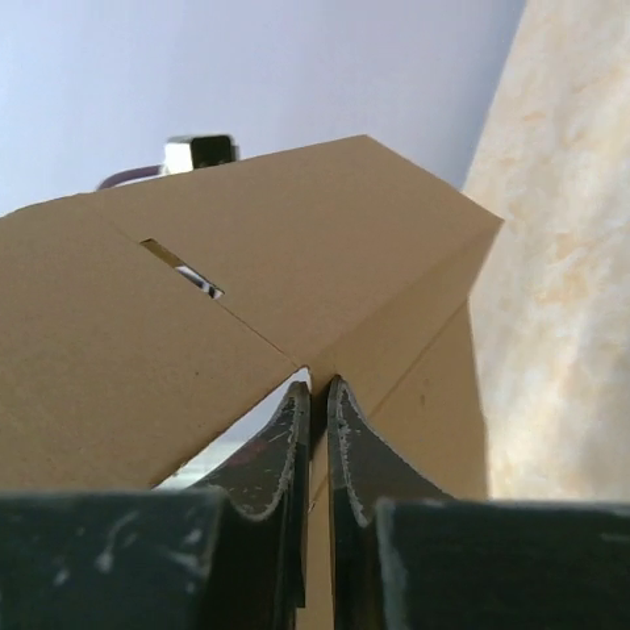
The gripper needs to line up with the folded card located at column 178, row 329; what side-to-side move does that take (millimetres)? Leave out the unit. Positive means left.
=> 36
